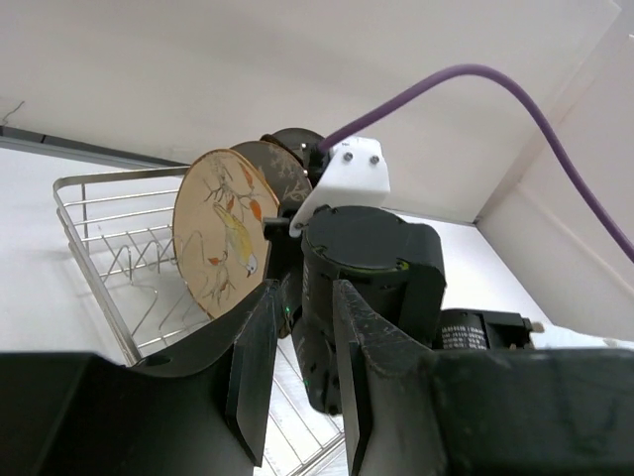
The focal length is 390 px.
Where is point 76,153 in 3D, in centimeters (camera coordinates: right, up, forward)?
(-39.4, 14.6, 62.3)

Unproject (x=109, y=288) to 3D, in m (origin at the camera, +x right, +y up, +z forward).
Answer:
(-0.256, -0.054, 0.468)

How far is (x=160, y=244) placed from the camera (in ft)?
1.82

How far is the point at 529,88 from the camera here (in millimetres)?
827

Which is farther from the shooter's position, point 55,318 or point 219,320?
point 55,318

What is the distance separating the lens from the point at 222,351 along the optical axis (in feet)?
0.26

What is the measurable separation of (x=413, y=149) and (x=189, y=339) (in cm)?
83.2

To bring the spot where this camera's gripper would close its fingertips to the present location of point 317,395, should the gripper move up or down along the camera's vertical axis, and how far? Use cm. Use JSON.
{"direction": "down", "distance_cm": 6.8}

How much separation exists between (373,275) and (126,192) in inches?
21.78

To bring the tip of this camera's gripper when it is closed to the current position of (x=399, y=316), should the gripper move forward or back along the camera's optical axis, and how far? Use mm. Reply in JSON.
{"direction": "forward", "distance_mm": 37}

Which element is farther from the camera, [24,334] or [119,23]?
[119,23]

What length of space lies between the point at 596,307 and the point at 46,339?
37.23 inches

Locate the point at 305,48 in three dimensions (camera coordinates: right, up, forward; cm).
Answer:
(-2.3, 32.3, 63.9)

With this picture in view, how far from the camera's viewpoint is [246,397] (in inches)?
3.37

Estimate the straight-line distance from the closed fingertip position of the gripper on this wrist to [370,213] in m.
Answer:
0.07

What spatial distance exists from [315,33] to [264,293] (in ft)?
2.02

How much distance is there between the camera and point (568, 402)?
3.1cm

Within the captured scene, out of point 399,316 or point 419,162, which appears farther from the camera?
point 419,162

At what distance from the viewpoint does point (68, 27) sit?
0.53 meters

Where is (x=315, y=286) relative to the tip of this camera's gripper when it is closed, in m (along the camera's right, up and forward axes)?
(0.004, -0.004, 0.036)

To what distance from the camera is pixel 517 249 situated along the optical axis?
3.204ft

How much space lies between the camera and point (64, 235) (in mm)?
494

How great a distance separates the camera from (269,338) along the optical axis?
12.2 cm

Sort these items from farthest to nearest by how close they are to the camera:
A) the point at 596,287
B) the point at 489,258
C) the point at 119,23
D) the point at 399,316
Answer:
the point at 489,258 > the point at 596,287 > the point at 119,23 > the point at 399,316

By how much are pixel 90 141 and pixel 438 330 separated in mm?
656

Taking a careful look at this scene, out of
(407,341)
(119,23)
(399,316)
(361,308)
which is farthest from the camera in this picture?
(119,23)

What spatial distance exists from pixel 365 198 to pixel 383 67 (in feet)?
1.80
